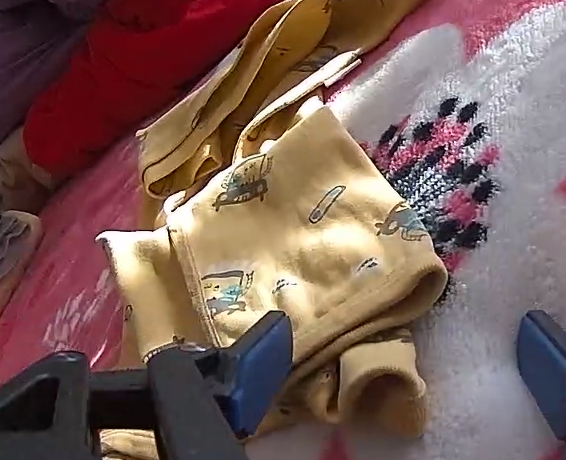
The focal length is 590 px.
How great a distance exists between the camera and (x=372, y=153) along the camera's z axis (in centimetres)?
25.3

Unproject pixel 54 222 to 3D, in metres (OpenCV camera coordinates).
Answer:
(-0.272, -0.004, 0.669)

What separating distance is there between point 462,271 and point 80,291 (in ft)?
1.116

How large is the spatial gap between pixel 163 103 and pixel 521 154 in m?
0.517

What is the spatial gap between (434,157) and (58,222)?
1.738ft

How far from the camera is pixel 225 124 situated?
33.1 cm

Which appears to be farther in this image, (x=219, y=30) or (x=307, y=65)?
(x=219, y=30)

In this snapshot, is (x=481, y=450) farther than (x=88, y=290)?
No

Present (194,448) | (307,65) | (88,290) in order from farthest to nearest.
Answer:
1. (88,290)
2. (307,65)
3. (194,448)

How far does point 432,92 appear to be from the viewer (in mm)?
242

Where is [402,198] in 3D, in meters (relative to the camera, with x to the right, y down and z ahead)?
(0.043, -0.012, 0.215)

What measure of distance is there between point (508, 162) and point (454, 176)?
23mm

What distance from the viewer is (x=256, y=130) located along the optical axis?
31.0 cm

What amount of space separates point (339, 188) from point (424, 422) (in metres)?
0.092

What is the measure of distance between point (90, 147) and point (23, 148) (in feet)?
0.437

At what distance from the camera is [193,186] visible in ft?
1.066

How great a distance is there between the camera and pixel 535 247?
6.12 inches

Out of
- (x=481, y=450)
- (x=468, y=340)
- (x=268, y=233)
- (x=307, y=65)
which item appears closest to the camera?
(x=481, y=450)

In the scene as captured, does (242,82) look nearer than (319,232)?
No

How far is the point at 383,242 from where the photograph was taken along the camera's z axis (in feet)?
0.591

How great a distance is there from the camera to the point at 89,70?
2.250 feet

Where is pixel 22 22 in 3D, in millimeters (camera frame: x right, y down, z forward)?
(-400, -293, 792)

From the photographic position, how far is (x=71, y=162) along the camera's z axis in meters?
0.705
